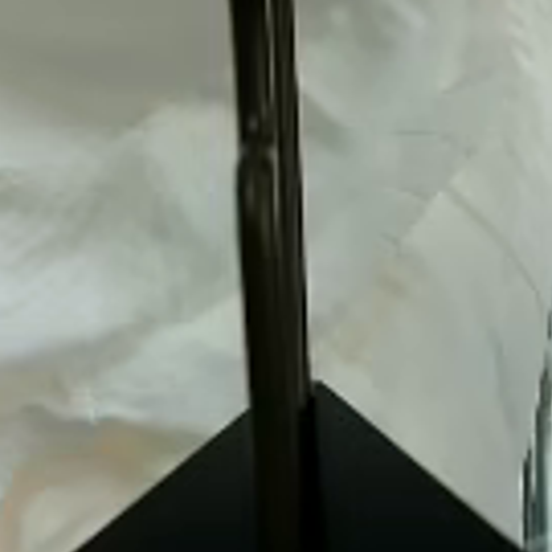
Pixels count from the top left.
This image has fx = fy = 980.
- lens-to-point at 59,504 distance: 0.277 meters
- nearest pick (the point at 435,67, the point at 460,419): the point at 460,419
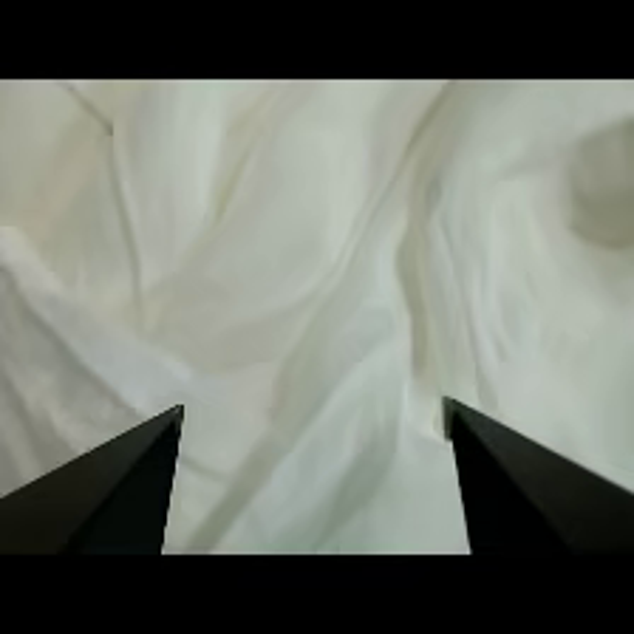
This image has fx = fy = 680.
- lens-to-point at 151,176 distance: 0.219 meters
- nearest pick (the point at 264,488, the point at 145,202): the point at 145,202
